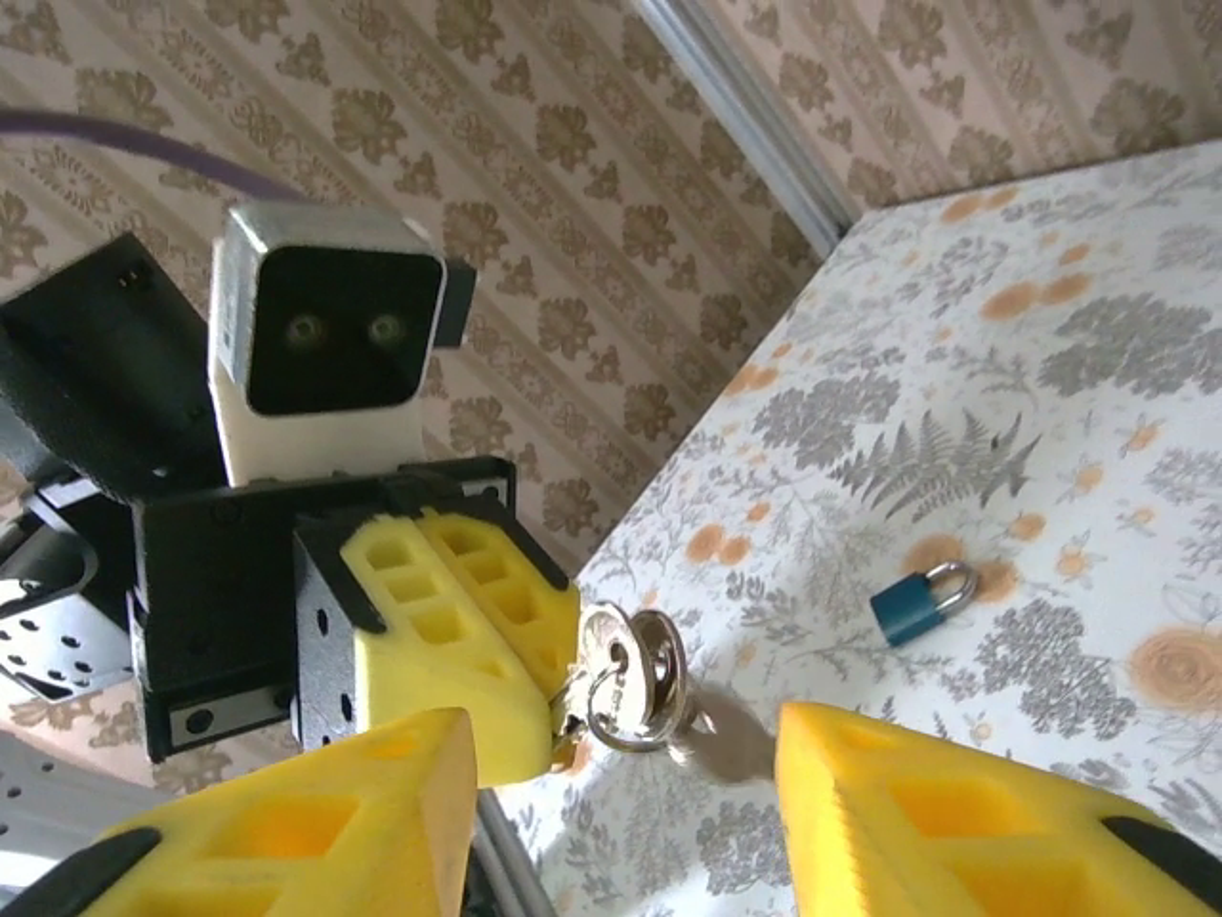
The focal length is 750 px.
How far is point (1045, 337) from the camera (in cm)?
52.0
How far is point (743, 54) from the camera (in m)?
0.800
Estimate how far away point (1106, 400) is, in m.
0.450
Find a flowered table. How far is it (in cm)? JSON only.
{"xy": [1070, 383], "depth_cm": 47.8}
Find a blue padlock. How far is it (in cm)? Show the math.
Location: (923, 597)
Endpoints: (879, 624), (975, 571)
Apparent size = sqrt((975 - 879)**2 + (624 - 571)**2) = 110 px
Real size ~ 6.3 cm
Depth = focal length * real size / apparent size = 750 * 6.3 / 110 = 43.0 cm
